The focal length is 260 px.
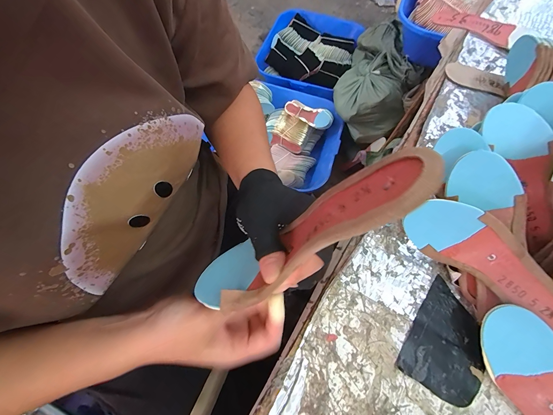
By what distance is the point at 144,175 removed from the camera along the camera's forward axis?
0.773 feet

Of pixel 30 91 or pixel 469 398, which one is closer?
pixel 30 91

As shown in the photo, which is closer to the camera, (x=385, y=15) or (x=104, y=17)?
(x=104, y=17)

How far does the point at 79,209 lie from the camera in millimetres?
203

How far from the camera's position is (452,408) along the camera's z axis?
0.822 feet

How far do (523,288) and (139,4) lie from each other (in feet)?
1.407

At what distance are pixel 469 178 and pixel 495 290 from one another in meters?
0.123

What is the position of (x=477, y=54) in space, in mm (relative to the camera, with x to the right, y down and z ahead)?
(393, -299, 504)

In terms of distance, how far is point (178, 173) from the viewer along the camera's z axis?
267mm

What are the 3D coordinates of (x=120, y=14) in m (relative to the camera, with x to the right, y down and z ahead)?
(-0.117, -0.145, 0.193)

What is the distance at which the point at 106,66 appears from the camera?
187 millimetres

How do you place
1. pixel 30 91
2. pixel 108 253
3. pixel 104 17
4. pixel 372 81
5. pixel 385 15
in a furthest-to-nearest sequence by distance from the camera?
pixel 385 15, pixel 372 81, pixel 108 253, pixel 104 17, pixel 30 91

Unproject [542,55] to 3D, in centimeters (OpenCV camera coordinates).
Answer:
(40.7, -23.3, 39.4)

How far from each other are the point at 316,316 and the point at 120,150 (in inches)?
9.81

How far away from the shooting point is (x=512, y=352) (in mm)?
254

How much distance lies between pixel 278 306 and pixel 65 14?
10.46 inches

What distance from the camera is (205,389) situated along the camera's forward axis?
0.332 meters

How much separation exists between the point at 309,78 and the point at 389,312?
52.71 inches

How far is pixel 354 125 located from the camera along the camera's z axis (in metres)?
1.109

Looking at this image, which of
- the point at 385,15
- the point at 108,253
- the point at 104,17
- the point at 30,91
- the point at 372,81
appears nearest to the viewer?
the point at 30,91

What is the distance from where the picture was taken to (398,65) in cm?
104.2

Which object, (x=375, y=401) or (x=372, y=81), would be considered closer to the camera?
(x=375, y=401)

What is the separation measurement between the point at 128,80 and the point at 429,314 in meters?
0.370
